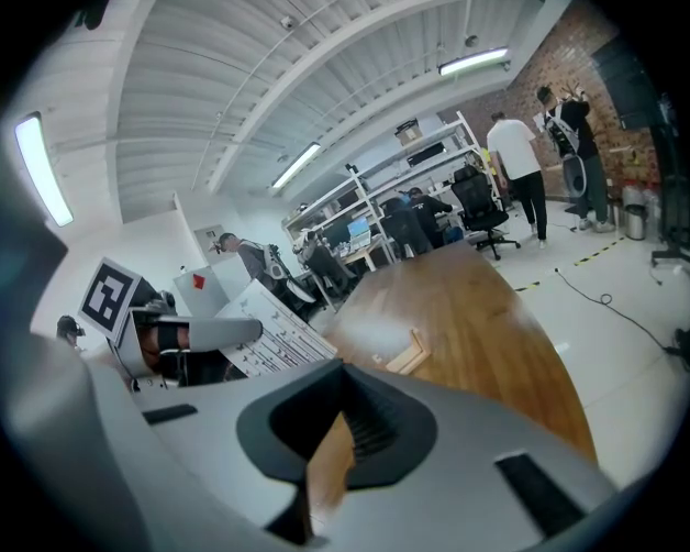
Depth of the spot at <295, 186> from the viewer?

around 363.0 cm

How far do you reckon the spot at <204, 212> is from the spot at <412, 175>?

around 341.5 cm

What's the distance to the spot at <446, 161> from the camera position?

around 212.2 cm

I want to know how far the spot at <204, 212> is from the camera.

around 209.2 cm

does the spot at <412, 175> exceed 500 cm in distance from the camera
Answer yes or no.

no

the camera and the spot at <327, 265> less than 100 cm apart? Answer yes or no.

no

